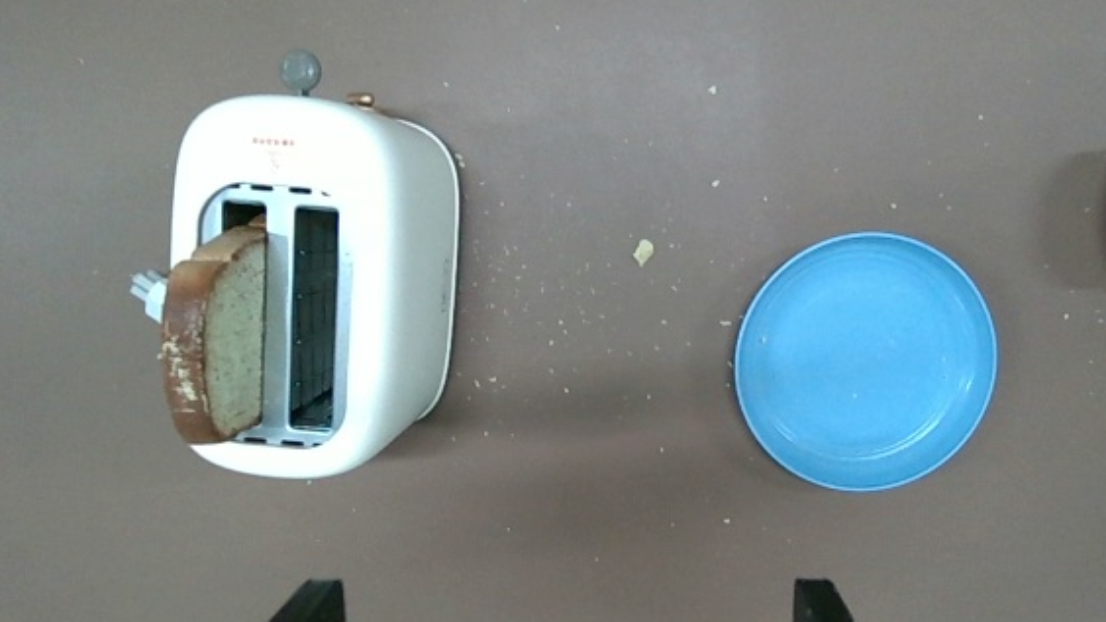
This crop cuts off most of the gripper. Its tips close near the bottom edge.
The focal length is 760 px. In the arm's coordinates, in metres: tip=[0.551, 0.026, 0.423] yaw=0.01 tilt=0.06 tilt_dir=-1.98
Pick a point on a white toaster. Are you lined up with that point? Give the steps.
White toaster: at (389, 271)
Where the gripper would land: (621, 307)
Gap right in the image ≈ -0.128 m
Gap up in the image ≈ 0.045 m
Image right, in the arm's axes = (cos(yaw), sin(yaw)) = (cos(0.01), sin(0.01)) = (1.000, 0.010)
Image up, in the arm's axes = (-sin(yaw), cos(yaw)) = (-0.010, 1.000)
Move = gap right * image right + gap up * image up = -0.128 * (1.000, 0.010) + 0.045 * (-0.010, 1.000) = (-0.128, 0.044) m
Target = tip + move = (0.551, 0.026) + (-0.128, 0.044) = (0.423, 0.070) m
Distance to move = sqrt((-0.128)^2 + 0.044^2) = 0.135 m
Lined up (within 0.02 m)? 0.135 >= 0.02, so no
